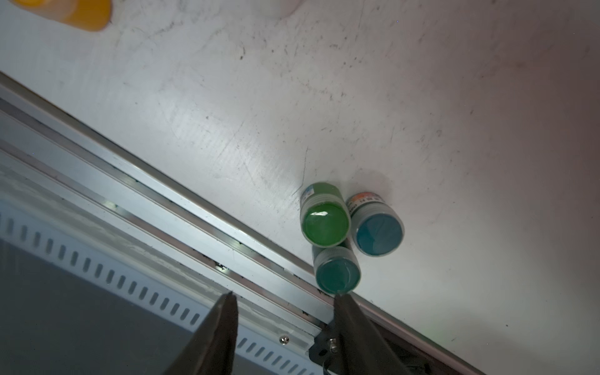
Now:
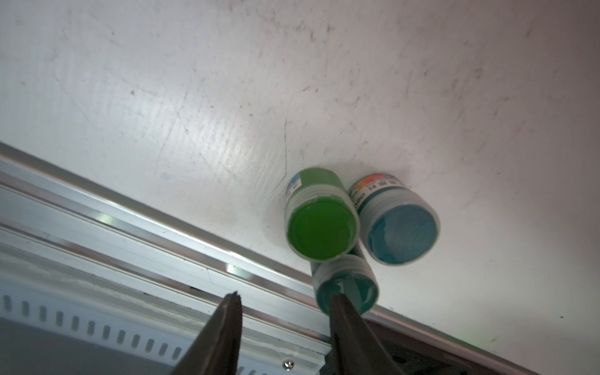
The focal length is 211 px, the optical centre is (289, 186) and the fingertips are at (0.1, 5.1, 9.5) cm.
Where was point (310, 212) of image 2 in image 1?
[319, 211]
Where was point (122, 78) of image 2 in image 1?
[202, 108]
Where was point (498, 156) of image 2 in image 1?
[453, 190]
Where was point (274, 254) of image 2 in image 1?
[285, 244]
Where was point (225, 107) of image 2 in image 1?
[267, 134]
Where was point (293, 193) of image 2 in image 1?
[308, 198]
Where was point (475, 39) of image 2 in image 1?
[437, 111]
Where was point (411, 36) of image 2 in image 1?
[395, 105]
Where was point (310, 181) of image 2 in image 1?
[320, 191]
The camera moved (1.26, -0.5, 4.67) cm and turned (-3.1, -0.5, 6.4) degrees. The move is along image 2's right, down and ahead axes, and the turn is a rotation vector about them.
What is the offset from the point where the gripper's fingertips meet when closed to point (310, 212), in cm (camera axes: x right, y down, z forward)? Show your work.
Match in image 1: (319, 211)
Lens distortion: small
Without the rotation = (319, 211) rotated by (3.1, 0.5, -6.4) degrees = (323, 196)
Shift in y = 196 - 212 = -16 px
Pixels from centre = 196 - 186 = 10 px
Depth = (focal length · move down - pixels from centre · move ahead) / shift = (211 · (-0.5) - 10 · 4.67) / (-16) = (-105.5 - 46.7) / (-16) = -152.2 / (-16) = 9.5 cm
Right of the camera = (x - centre x) · depth / focal length = (310 - 289) · 9.5 / 211 = 0.9 cm
Down from the camera = (y - centre y) · depth / focal length = (212 - 186) · 9.5 / 211 = 1.2 cm
Offset = (right, down, depth) - fingertips = (0.9, 1.2, 9.5) - (0.1, 5.1, 9.5) = (0.8, -3.9, 0.0) cm
Would closing now pinch that exact spot? no
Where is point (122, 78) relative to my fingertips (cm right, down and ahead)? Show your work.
Match in image 1: (202, 108)
Lens distortion: small
Without the rotation = (202, 108) rotated by (3.1, 0.5, -6.4) degrees = (193, 105)
Shift in x = 193 - 122 = 71 px
Pixels from centre = 193 - 289 = -96 px
Depth = (focal length · move right - pixels from centre · move ahead) / shift = (211 · 1.26 - (-96) · 4.67) / 71 = (265.86 - (-448.32)) / 71 = 714.18 / 71 = 10.1 cm
Right of the camera ≈ -8.0 cm
Down from the camera ≈ -4.9 cm
Offset = (right, down, depth) - fingertips = (-8.0, -4.9, 10.1) - (0.1, 5.1, 9.5) = (-8.1, -10.0, 0.6) cm
Would closing now pinch that exact spot? no
